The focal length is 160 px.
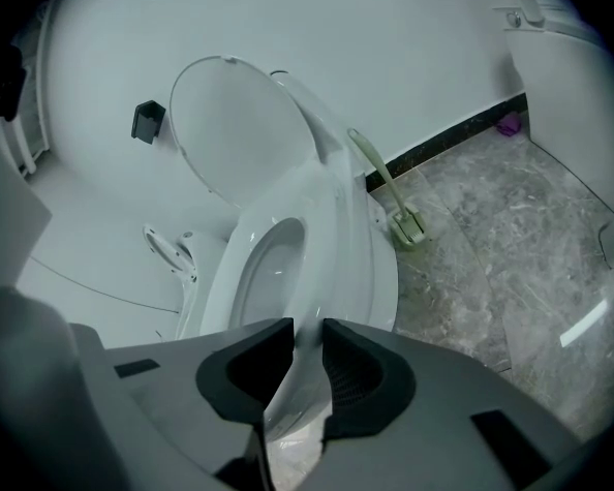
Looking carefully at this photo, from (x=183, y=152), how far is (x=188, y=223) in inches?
34.50

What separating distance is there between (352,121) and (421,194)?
390 millimetres

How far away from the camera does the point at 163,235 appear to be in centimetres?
60.9

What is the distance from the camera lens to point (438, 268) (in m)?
0.377

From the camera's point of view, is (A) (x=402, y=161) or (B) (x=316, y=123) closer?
(B) (x=316, y=123)

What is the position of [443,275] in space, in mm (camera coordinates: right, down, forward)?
(390, 87, 359)

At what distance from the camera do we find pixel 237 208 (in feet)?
1.480

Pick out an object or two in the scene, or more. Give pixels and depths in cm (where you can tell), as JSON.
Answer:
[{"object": "grey marble floor", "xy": [514, 253]}, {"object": "toilet brush", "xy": [407, 226], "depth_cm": 43.2}, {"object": "lid", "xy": [227, 129], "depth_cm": 29.8}, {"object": "white toilet seat", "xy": [339, 243]}]

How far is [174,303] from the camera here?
1071 mm

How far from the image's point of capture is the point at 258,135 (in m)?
0.297

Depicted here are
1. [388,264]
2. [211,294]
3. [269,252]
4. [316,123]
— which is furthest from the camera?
[388,264]

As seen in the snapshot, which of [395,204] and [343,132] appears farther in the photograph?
[395,204]

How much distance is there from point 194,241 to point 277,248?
1.955 ft

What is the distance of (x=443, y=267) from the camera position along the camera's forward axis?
367mm

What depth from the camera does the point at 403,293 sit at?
42.3cm

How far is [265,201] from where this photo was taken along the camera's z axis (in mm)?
374

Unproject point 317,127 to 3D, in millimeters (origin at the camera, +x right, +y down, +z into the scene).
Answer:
(22, -241, 274)

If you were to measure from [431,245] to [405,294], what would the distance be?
176mm
